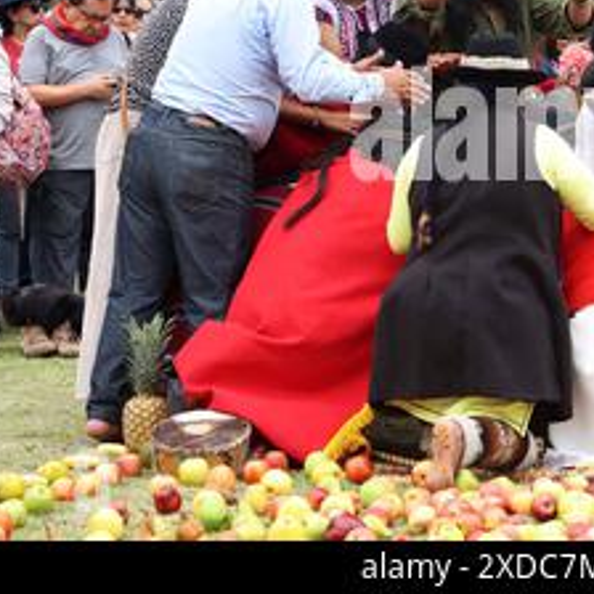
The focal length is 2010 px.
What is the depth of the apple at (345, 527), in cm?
552.5
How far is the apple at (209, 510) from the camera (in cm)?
585.5
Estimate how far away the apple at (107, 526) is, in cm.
566.8
